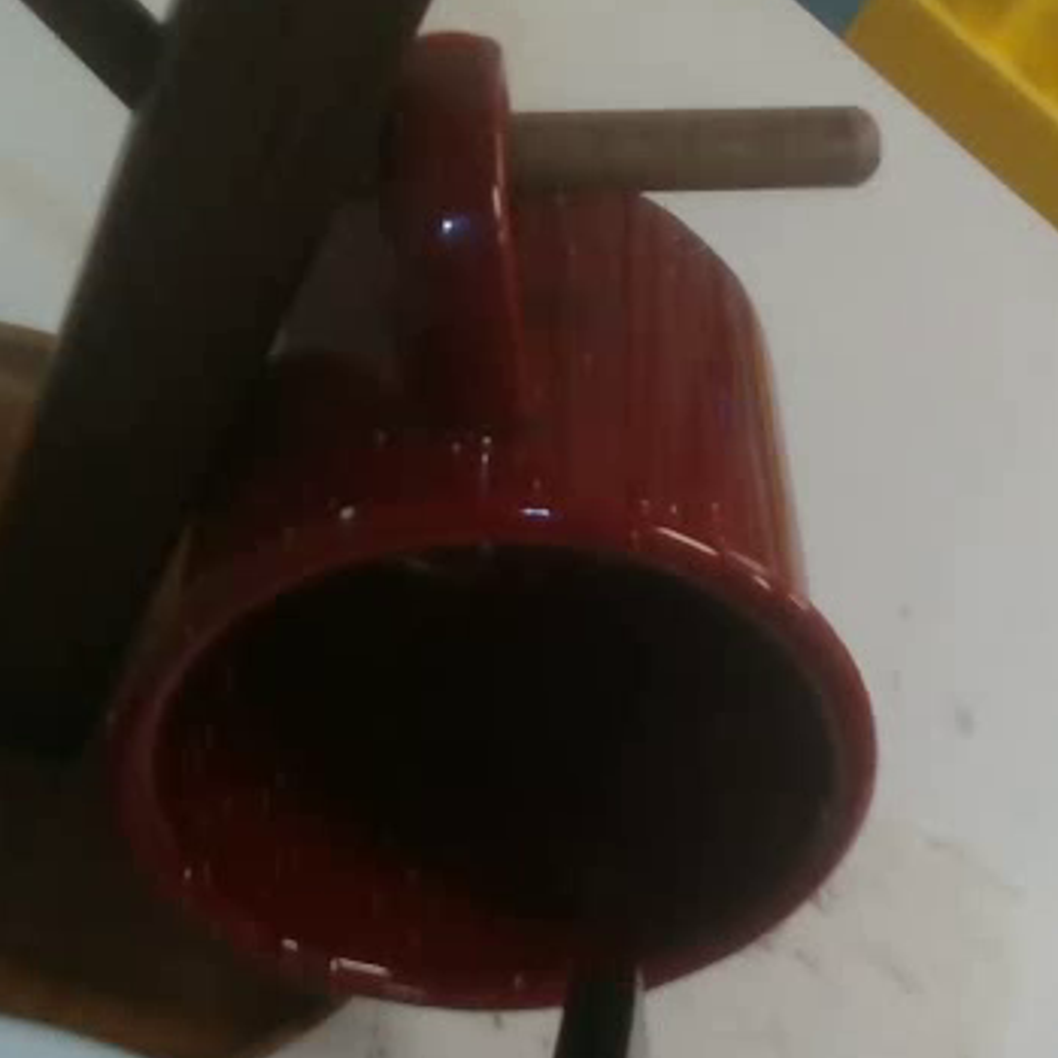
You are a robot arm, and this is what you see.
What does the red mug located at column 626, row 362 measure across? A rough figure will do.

9 cm

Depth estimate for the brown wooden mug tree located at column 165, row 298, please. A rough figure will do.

22 cm

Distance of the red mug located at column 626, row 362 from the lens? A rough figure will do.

23 cm

